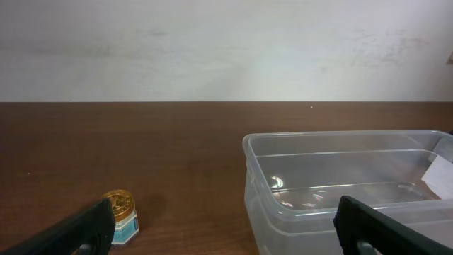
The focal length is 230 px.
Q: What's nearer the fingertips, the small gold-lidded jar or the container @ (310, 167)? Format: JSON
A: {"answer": "small gold-lidded jar"}
